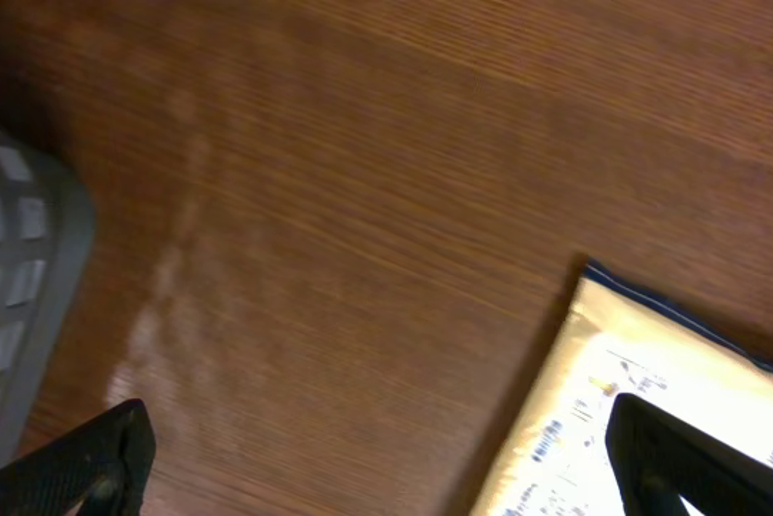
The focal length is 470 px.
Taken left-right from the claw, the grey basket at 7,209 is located 15 centimetres left.
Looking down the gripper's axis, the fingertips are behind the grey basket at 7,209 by 11 centimetres.
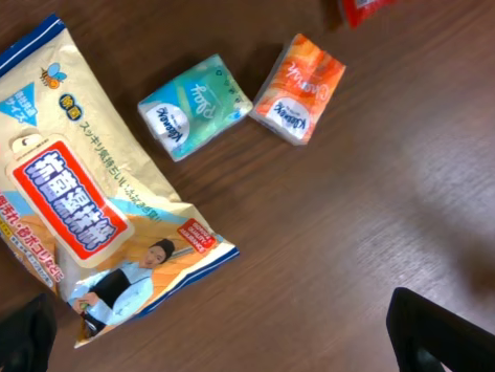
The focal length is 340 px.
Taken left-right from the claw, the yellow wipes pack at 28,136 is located 14 centimetres left.
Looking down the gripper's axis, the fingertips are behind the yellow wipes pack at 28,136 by 16 centimetres.
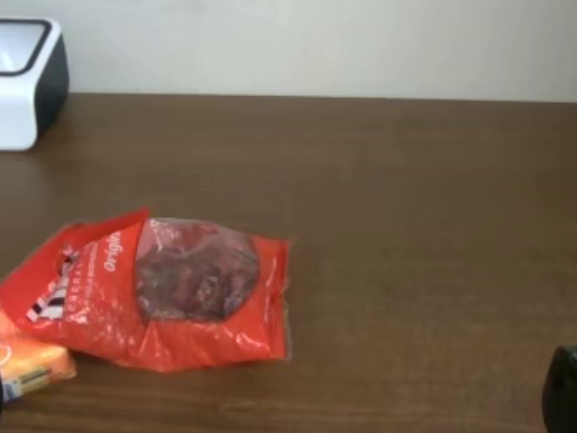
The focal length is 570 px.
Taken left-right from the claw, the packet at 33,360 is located 12 centimetres left.
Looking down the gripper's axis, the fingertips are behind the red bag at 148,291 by 18 centimetres.
